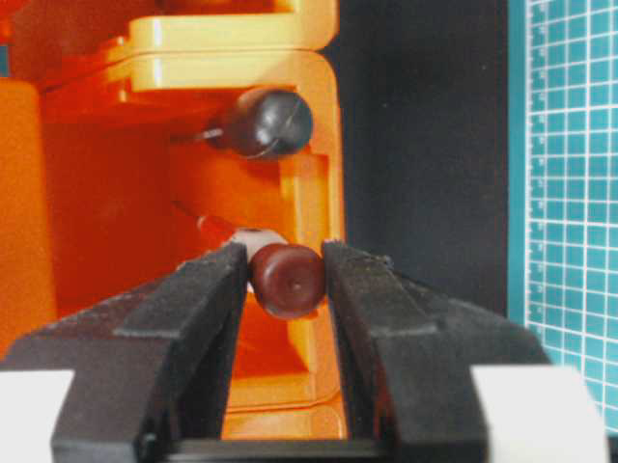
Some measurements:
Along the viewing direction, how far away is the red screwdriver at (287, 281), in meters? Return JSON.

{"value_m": 0.149}

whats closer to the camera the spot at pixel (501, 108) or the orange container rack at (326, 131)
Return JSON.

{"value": "orange container rack at (326, 131)"}

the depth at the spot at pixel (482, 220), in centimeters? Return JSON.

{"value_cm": 31.9}

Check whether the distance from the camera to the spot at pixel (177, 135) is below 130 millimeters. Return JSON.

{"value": false}

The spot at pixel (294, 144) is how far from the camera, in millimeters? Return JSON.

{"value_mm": 155}

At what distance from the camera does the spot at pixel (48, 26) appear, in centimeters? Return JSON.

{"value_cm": 27.6}

